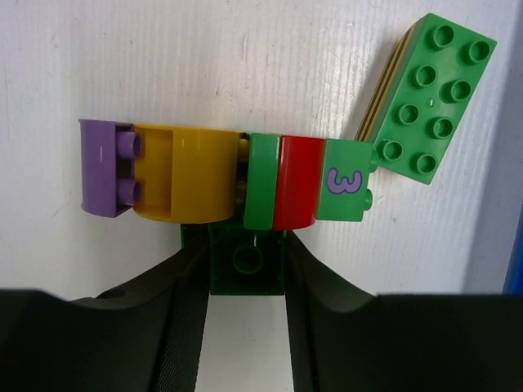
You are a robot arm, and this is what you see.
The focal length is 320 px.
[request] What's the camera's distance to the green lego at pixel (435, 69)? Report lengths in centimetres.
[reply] Maybe 12.8 cm.
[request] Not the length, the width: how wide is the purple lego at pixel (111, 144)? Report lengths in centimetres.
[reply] That'd be about 1.6 cm.
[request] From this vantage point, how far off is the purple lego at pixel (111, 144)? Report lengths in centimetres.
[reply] The depth is 10.3 cm.
